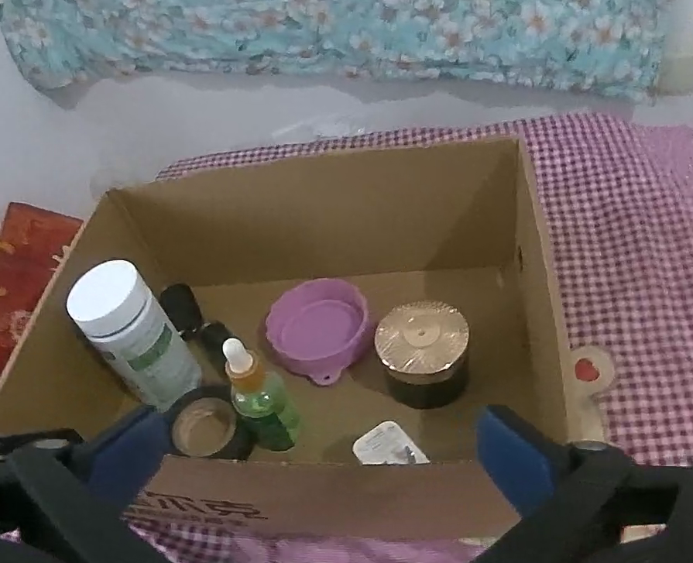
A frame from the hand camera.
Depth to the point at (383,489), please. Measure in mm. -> The point at (383,489) sits about 240 mm away.
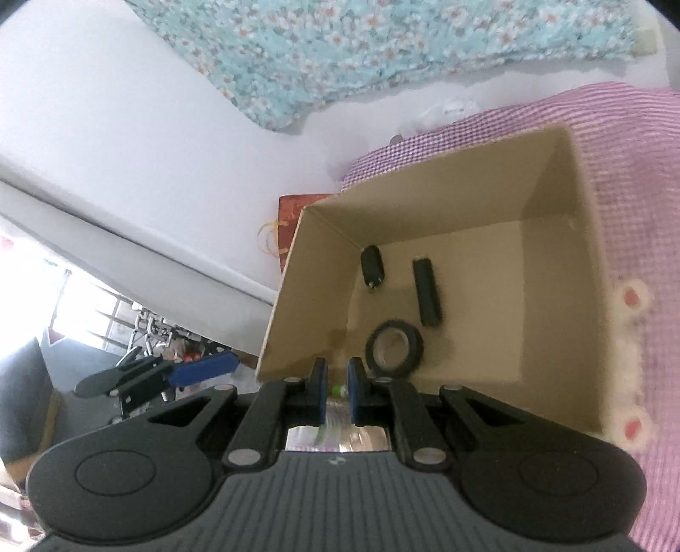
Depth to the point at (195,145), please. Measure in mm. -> The point at (195,145) sits about 822 mm away.
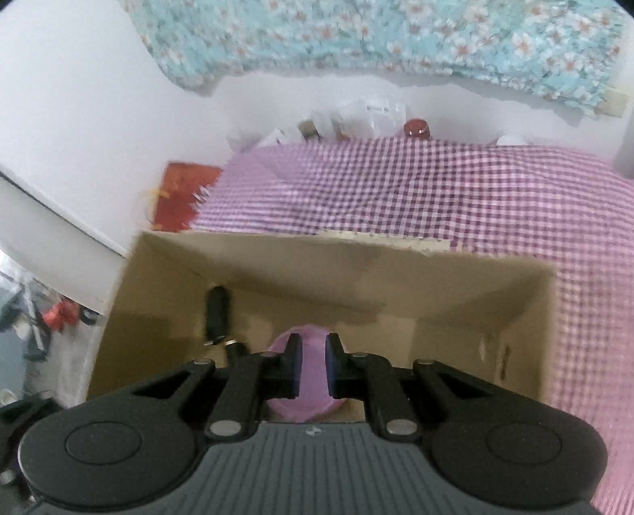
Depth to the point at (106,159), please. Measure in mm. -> The point at (106,159) sits about 636 mm away.
